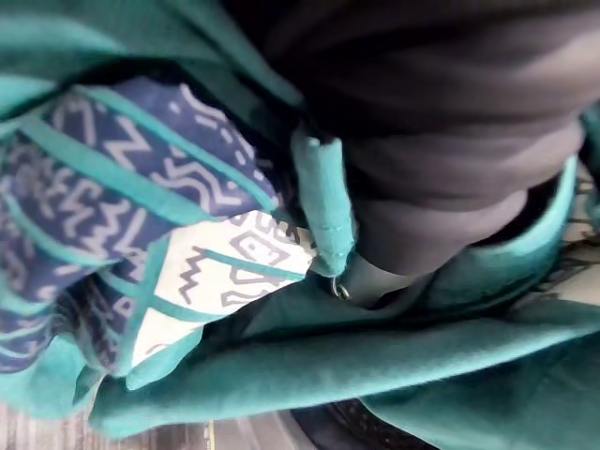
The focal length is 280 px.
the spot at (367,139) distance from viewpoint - 6.4 centimetres.
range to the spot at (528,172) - 6.4 centimetres.
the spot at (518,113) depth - 5.2 centimetres.
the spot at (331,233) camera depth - 6.6 centimetres.
